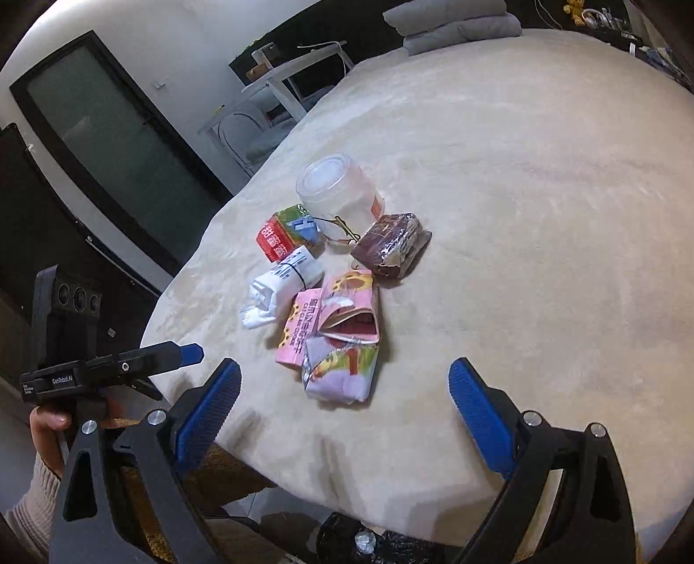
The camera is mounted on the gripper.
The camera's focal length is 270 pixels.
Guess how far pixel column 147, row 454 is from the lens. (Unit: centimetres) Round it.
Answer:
5
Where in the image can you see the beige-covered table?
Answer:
column 522, row 216
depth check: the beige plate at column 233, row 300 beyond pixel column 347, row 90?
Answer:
not visible
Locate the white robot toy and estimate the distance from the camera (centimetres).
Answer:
can't see any white robot toy
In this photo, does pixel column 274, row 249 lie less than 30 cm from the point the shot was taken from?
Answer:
yes
